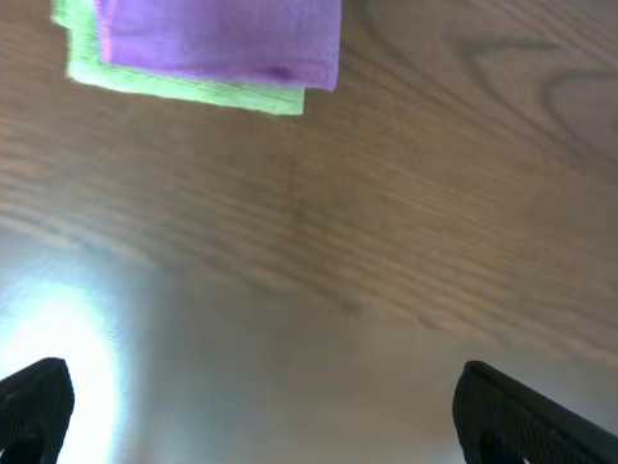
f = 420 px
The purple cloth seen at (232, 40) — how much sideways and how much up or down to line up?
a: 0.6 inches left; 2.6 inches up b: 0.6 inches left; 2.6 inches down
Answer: a
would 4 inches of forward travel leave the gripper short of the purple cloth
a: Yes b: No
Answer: a
